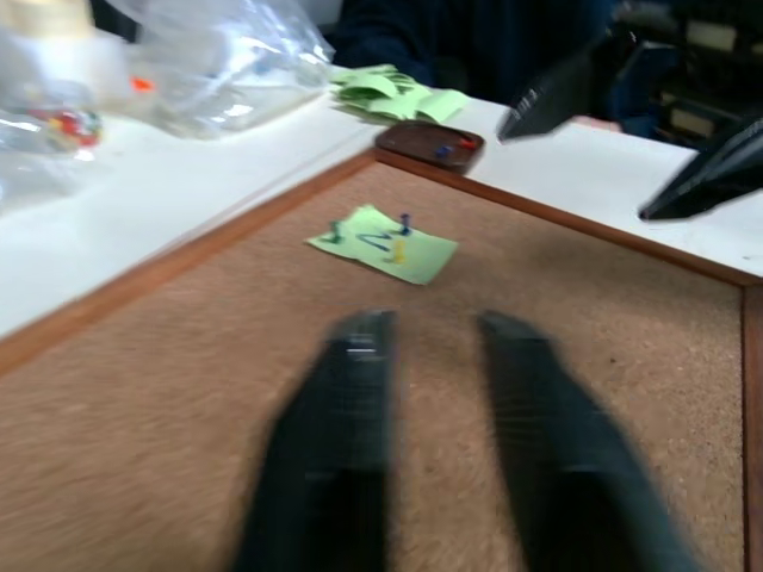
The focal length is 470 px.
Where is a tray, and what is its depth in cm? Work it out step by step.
Location: (430, 144)
Opposite edges: (385, 130), (479, 158)
Span in the image = √((479 - 385)² + (158 - 130)²) = 98 px
Physical span ≈ 9.3 cm
Depth = focal length × physical span / span in the image = 470 × 9.3 / 98 = 44.6 cm
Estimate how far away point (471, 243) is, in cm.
29.6
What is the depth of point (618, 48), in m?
0.20
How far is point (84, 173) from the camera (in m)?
0.34
